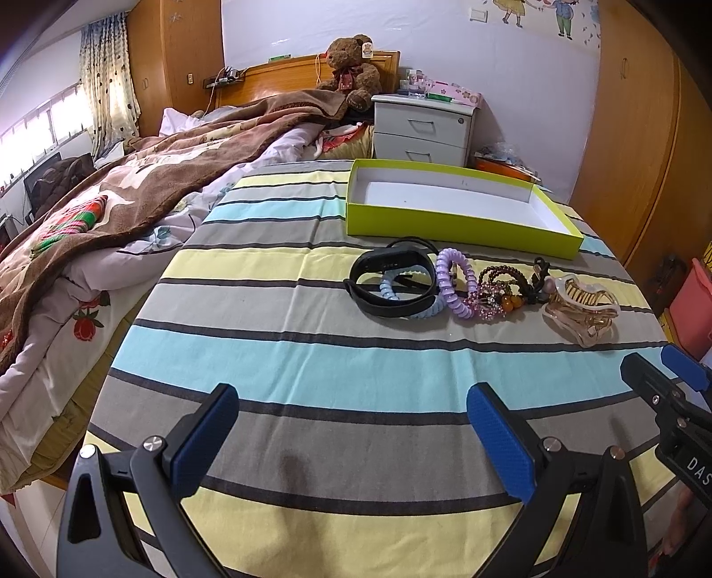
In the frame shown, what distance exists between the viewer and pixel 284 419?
14.1cm

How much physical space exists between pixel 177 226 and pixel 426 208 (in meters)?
0.46

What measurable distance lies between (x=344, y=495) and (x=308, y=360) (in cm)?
8.6

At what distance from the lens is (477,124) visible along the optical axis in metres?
1.09

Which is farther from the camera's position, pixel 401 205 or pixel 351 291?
pixel 401 205

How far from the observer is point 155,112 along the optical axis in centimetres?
133.7

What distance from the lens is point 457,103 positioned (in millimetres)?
911

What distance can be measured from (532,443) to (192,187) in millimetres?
682

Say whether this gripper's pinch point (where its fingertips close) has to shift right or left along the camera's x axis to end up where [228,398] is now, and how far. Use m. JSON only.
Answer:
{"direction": "left", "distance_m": 0.051}

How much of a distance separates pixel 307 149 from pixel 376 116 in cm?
36.2

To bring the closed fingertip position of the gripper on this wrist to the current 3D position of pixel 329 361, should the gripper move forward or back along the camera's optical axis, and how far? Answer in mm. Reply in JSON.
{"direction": "forward", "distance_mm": 38}

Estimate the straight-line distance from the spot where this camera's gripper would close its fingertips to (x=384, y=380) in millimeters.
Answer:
37

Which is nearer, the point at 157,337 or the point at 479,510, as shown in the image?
the point at 479,510

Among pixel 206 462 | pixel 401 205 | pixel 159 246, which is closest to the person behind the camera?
pixel 206 462

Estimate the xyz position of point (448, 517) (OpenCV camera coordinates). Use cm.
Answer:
(4.9, 10.7, 10.1)

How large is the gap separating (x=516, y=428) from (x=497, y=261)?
206 mm

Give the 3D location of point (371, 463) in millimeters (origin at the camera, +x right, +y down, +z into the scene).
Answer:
(10, 82, 125)

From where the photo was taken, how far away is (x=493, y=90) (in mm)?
920

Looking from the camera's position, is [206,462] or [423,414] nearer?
[206,462]

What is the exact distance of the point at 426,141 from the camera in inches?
36.04

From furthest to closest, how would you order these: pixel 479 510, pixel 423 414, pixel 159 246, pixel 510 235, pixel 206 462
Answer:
pixel 159 246, pixel 510 235, pixel 423 414, pixel 479 510, pixel 206 462

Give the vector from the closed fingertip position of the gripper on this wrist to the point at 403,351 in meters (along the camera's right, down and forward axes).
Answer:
(0.034, -0.005, 0.043)

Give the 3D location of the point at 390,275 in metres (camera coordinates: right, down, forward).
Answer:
(0.030, -0.024, 0.213)

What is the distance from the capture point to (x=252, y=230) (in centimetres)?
27.4

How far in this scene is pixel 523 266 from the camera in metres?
0.23

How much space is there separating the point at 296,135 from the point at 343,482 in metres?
0.91

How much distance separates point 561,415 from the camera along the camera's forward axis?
0.434ft
